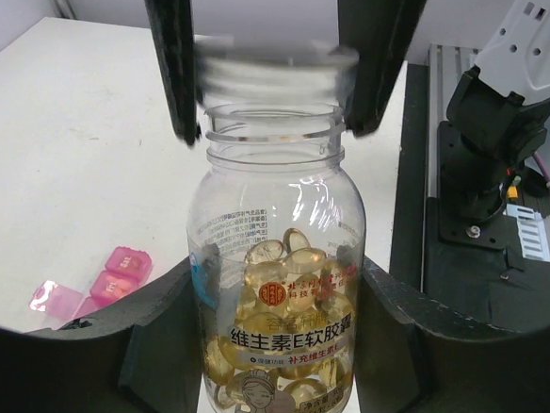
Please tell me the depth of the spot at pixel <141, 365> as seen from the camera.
7.2 centimeters
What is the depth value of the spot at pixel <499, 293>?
35.8 centimeters
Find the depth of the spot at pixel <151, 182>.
46.4 centimeters
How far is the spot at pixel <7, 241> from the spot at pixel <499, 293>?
52.9 centimeters
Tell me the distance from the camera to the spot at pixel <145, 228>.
42.2 centimeters
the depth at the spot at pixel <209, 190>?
10.0 centimeters
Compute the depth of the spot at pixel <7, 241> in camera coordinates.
41.6 centimeters
